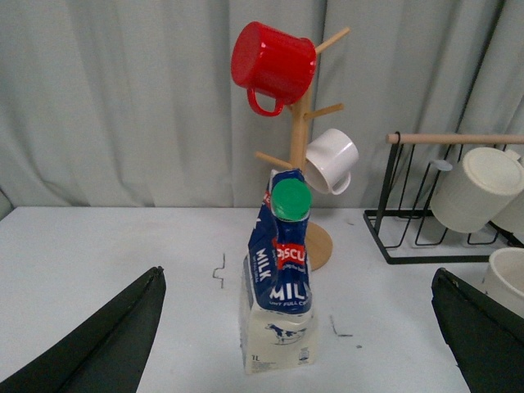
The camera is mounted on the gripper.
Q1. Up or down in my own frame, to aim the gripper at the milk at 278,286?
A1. down

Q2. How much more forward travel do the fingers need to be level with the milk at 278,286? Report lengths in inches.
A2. 4.4

